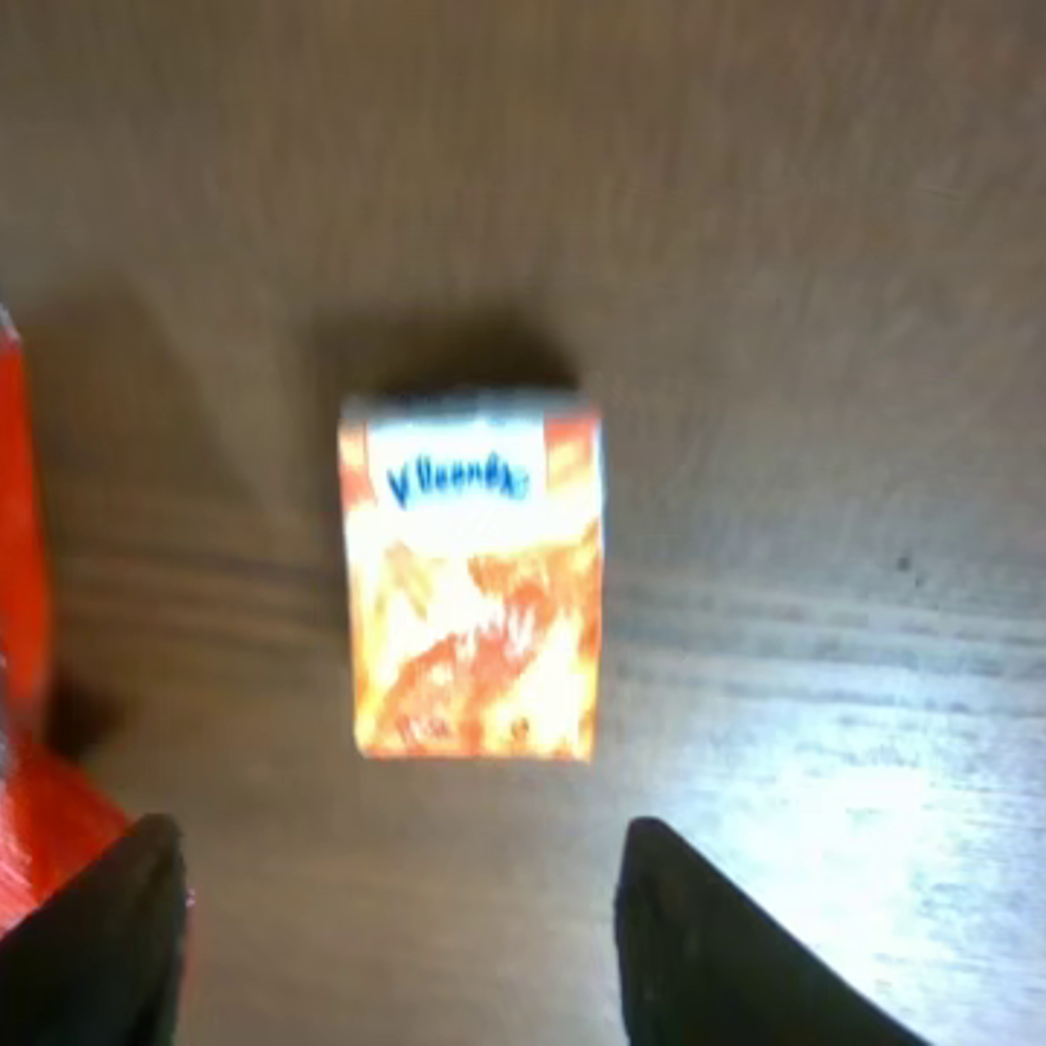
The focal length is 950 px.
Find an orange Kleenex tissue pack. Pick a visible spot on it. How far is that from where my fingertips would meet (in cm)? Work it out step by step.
Where the fingertips would meet: pixel (393, 865), depth ≈ 9.5 cm
Orange Kleenex tissue pack: pixel (472, 475), depth ≈ 18.0 cm
Ahead = object depth - fingertip depth = 18.0 - 9.5 = 8.5 cm
Right of the fingertips ≈ 1.5 cm
Down from the fingertips ≈ -4.3 cm
Straight-line distance = √(ahead² + right² + down²) = √(8.5² + 1.5² + (-4.3)²) = 9.6 cm
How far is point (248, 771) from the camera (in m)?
0.246
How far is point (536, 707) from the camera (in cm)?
19.5
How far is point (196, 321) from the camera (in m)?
0.213
